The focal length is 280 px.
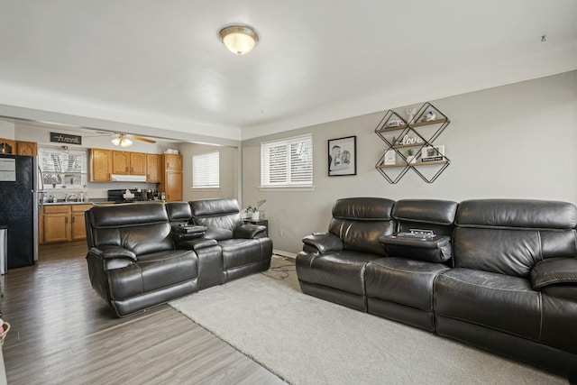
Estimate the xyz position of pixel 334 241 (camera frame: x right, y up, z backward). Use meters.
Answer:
(0.57, -0.61, -3.44)

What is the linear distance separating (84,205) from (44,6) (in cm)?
565

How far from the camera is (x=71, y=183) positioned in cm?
689

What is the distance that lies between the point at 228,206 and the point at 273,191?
1.17m

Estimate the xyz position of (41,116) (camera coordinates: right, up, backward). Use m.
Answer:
(-3.31, 1.01, -3.70)

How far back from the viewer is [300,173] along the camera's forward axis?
4.99 meters

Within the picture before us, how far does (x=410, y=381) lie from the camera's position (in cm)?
175

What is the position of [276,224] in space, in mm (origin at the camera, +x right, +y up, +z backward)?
(-236, -612, -5359)

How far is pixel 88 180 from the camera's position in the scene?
7.05 m

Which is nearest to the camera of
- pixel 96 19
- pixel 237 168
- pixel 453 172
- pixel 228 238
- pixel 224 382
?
pixel 224 382

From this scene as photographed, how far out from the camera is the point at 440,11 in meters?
2.09

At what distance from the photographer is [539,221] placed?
8.11 feet

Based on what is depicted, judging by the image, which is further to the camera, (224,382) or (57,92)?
(57,92)

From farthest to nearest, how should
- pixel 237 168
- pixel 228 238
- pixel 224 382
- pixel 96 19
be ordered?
1. pixel 237 168
2. pixel 228 238
3. pixel 96 19
4. pixel 224 382

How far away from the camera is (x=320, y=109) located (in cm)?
454

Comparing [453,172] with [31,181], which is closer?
[453,172]

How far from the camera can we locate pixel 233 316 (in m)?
2.70

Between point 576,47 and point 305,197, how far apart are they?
11.8 ft

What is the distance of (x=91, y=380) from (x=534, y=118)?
438 cm

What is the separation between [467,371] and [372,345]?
63 centimetres

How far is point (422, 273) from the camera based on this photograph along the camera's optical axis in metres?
2.39

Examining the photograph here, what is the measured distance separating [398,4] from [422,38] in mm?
604

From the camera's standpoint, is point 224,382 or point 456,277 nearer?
point 224,382
